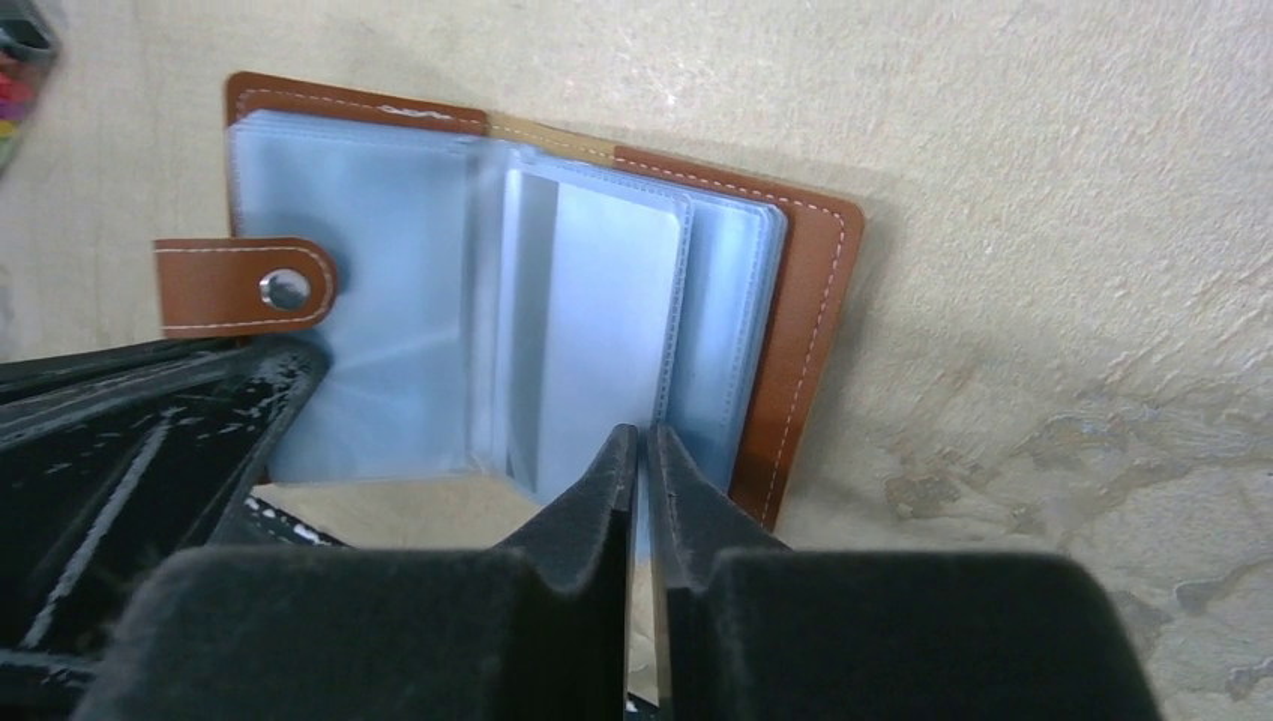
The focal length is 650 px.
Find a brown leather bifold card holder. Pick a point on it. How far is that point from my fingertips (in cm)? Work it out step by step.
Where the fingertips would meet: at (641, 438), depth ≈ 15.0 cm
Brown leather bifold card holder: at (550, 284), depth ≈ 15.8 cm
Ahead = object depth - fingertip depth = 15.8 - 15.0 = 0.8 cm
Right of the fingertips ≈ -2.2 cm
Down from the fingertips ≈ -3.6 cm
Total distance = √(ahead² + right² + down²) = √(0.8² + (-2.2)² + (-3.6)²) = 4.3 cm
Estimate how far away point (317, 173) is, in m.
0.149
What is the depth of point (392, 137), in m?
0.153
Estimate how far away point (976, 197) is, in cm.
12.7
